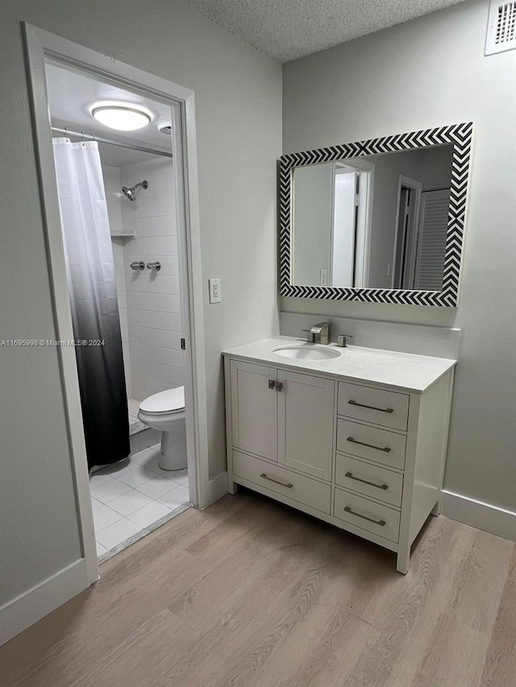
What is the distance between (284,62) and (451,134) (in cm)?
104

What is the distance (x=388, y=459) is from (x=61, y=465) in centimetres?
127

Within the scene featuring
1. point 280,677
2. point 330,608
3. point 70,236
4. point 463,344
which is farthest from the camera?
point 70,236

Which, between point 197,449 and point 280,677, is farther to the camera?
point 197,449

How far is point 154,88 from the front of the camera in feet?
5.50

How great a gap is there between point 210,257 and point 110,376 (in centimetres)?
106

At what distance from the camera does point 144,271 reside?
3.46 meters

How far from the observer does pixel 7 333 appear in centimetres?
135

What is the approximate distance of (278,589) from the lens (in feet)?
5.59

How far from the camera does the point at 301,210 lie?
236 cm

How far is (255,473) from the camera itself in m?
2.20

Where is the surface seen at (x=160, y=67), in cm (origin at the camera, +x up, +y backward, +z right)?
(112, -170, -39)

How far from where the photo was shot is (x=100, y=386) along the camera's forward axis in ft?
8.36

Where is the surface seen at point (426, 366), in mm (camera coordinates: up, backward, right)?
(-105, -1889, 757)

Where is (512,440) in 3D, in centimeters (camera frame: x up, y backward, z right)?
(-44, -189, 115)

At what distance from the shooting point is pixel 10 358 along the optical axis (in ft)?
4.50

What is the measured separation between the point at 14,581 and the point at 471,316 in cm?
212

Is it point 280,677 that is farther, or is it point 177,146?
point 177,146

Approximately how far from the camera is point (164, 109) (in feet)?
7.36

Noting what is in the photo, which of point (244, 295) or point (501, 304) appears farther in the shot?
point (244, 295)

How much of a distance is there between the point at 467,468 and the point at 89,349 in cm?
215

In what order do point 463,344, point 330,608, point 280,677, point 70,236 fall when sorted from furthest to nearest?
point 70,236 > point 463,344 > point 330,608 > point 280,677

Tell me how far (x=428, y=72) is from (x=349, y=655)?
7.70 ft
